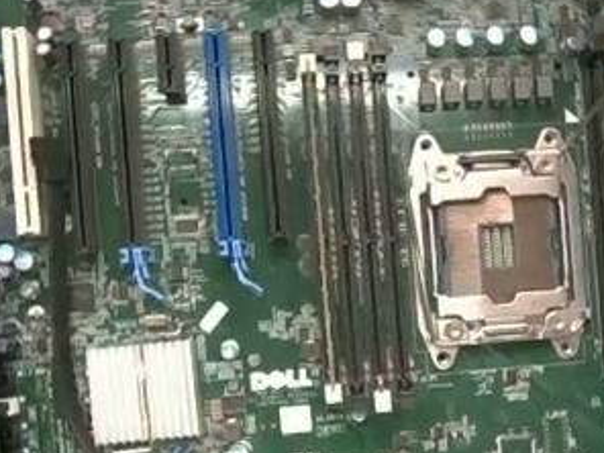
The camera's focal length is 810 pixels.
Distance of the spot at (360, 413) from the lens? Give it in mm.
343 millimeters

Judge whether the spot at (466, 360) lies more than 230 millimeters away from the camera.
Yes

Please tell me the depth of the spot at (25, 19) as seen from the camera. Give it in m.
0.371 meters

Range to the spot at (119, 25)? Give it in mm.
369 millimeters

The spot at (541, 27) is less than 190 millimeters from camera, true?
No

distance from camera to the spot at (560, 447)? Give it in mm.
342 millimeters

